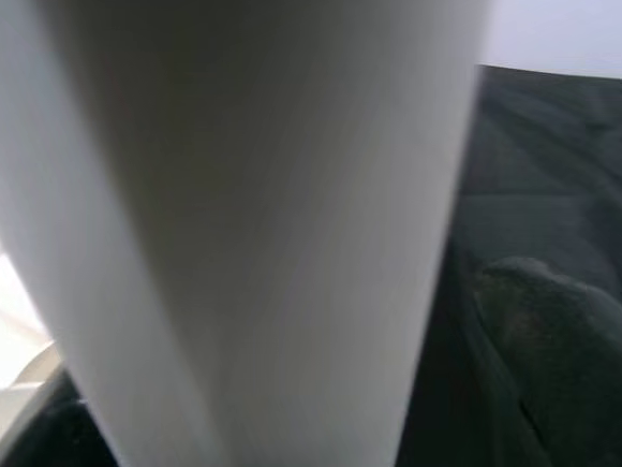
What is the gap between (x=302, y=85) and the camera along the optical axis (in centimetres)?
10.7

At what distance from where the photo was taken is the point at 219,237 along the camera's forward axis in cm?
9.9

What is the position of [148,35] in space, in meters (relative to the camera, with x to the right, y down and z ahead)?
(-0.034, -0.041, 0.090)

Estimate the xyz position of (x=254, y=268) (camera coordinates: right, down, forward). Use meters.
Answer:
(-0.013, 0.008, 0.101)

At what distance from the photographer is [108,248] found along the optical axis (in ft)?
0.320

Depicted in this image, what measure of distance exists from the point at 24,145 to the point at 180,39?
4.4cm

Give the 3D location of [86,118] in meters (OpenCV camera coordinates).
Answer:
(-0.038, -0.019, 0.073)

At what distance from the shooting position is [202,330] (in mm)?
98

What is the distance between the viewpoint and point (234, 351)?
4.02 inches

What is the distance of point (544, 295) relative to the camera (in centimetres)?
7.5

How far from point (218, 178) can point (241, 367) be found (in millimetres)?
45

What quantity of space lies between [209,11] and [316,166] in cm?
4.3

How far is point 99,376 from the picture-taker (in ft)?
0.318

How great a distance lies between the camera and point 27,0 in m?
0.102

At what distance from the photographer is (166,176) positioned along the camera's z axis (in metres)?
0.096

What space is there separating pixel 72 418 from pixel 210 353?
1.47 inches

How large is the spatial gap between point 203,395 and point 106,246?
4.1 cm

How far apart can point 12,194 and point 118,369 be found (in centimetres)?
4.6
